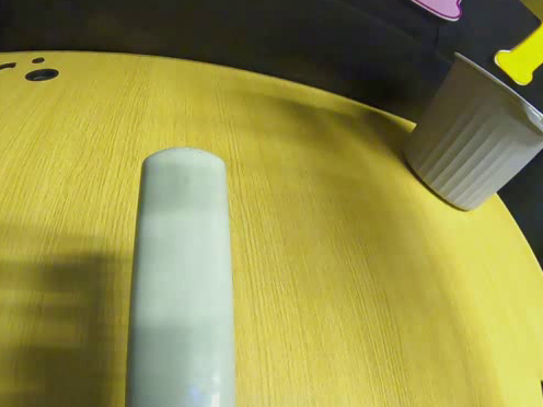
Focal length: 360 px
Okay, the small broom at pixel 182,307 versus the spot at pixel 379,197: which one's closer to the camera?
the small broom at pixel 182,307
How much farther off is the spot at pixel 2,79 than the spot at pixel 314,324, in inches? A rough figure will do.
approximately 5 in
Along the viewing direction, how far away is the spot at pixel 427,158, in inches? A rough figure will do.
approximately 23 in
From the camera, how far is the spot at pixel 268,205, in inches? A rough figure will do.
approximately 15 in
